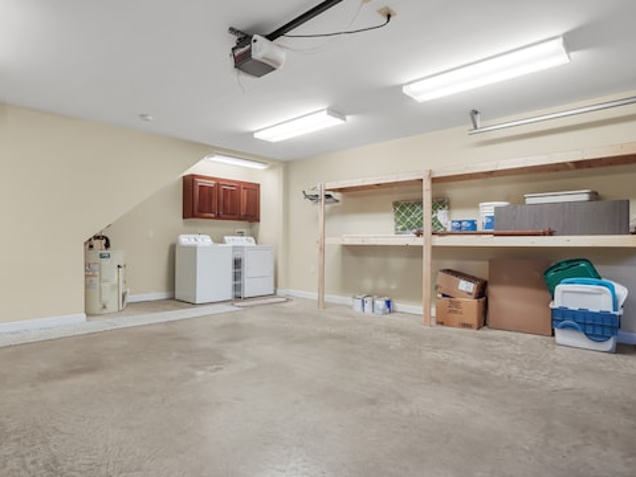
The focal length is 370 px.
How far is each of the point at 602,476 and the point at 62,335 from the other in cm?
464

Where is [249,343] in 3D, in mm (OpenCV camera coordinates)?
(-716, 1090, 3838)

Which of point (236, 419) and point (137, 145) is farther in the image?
point (137, 145)

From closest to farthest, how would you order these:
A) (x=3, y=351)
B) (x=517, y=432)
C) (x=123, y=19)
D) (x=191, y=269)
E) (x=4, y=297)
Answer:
(x=517, y=432), (x=123, y=19), (x=3, y=351), (x=4, y=297), (x=191, y=269)

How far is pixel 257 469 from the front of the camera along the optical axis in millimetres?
1723

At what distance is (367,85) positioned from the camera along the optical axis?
3779 mm

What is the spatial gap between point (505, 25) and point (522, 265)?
8.85ft

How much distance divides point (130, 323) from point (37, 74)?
2.89 metres

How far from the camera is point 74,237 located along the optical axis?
4622 mm

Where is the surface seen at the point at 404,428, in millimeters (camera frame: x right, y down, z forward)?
(486, 1079, 2162)

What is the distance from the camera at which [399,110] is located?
4.49 meters

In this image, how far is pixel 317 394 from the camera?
2613 mm

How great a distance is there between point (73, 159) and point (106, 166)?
15.6 inches

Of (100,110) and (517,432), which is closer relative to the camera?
(517,432)

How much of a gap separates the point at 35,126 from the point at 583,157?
6.00 metres

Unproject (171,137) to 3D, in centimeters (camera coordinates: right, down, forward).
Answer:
(-223, -153, 552)

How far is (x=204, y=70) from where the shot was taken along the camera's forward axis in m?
3.39

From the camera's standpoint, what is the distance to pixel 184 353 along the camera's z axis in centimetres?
346

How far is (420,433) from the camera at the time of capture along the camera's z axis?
2.11m

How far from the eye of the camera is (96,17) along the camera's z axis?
2.52m

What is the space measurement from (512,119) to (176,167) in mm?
4646

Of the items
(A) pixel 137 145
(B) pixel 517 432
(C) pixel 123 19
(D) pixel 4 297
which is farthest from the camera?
(A) pixel 137 145

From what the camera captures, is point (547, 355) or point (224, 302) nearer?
point (547, 355)
